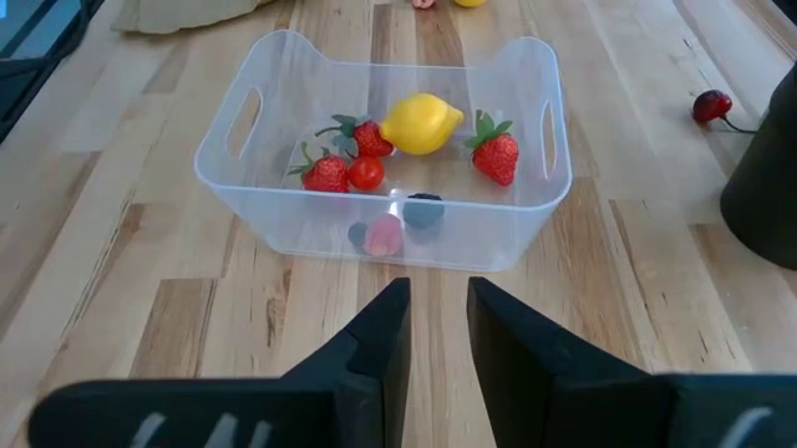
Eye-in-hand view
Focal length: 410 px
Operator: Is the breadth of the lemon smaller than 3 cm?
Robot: no
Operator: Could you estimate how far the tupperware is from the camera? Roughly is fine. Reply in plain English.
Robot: It's about 31 cm away.
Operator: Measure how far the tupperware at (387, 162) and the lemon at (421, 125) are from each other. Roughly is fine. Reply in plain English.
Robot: Estimated: 5 cm.
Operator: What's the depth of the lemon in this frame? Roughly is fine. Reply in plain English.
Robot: The depth is 28 cm.
